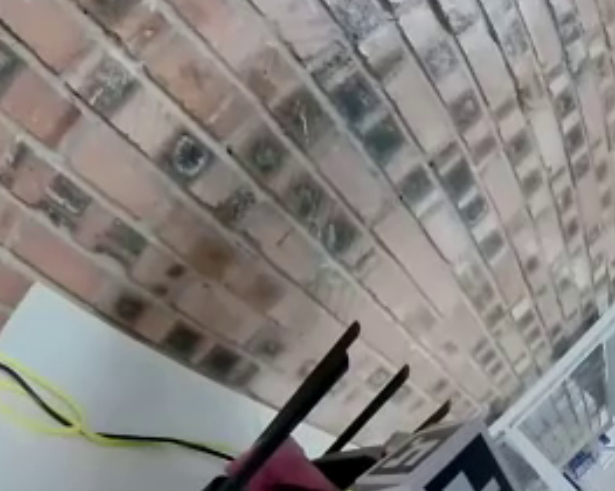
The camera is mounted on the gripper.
Q1. closest to cam between the point at (429, 454) and the cloth at (279, 485)?
A1. the point at (429, 454)

Q2. Please compute the straight-line distance between the cloth at (279, 485) and the point at (548, 192).
A2. ~0.633 meters

Q3. Which is further into the scene, the point at (534, 75) or the point at (167, 148)?
A3. the point at (534, 75)

Q4. Check if the point at (132, 104) is closer to camera than the point at (433, 377). Reply YES or NO.
A4. YES

Q5. Find how much deeper the point at (548, 192) is than the point at (101, 431) in this image.
A5. ~0.272 meters

Q6. Estimate, in the real 3D scene, the distance from the point at (433, 377) to the point at (167, 148).
A6. ~0.602 meters

